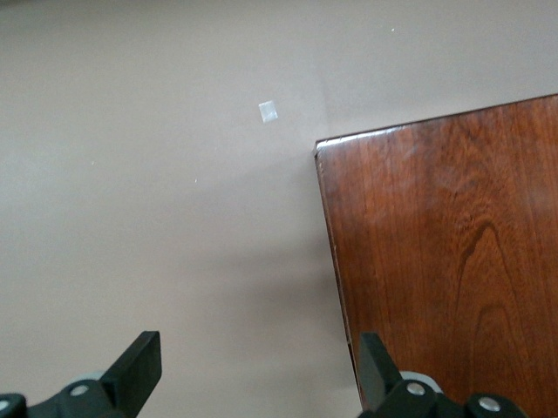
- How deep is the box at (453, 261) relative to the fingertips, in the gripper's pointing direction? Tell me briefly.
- Still 18.6 cm.
